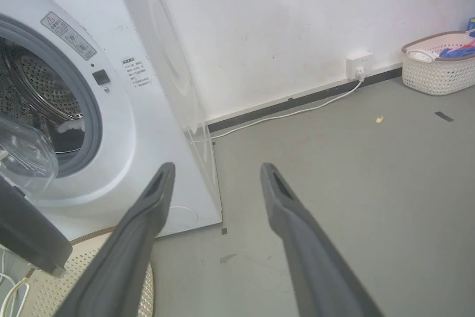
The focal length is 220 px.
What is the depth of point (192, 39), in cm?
82.0
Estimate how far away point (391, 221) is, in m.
0.51
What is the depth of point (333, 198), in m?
0.61
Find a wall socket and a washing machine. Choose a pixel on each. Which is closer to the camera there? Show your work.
Wall socket: pixel (358, 60), depth: about 87.6 cm
Washing machine: pixel (73, 64), depth: about 36.1 cm
Depths: 36.1 < 87.6
Answer: washing machine
